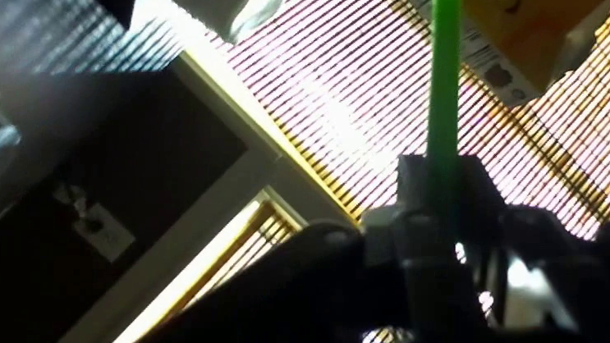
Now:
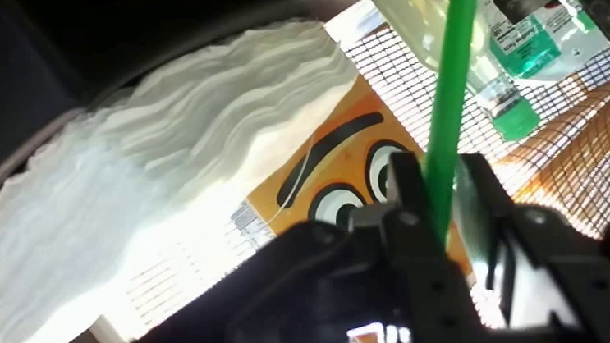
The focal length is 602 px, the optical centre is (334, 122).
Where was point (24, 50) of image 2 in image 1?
out of view
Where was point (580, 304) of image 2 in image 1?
on the gripper
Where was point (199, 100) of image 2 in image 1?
out of view
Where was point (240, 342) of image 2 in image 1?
on the gripper
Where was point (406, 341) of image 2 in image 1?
on the gripper
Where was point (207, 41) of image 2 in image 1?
out of view
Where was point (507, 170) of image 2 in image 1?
out of view
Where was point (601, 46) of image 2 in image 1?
out of view
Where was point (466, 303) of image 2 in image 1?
on the gripper
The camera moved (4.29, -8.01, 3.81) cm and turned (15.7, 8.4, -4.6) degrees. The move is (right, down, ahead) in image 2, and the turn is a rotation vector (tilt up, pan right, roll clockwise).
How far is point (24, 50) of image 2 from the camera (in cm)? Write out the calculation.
Match in image 1: out of view, so can't triangulate
Depth by eye ≈ 16.7 cm
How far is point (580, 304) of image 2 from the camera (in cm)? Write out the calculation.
Match in image 1: it moves with the camera, so can't triangulate
Depth by eye ≈ 9.2 cm
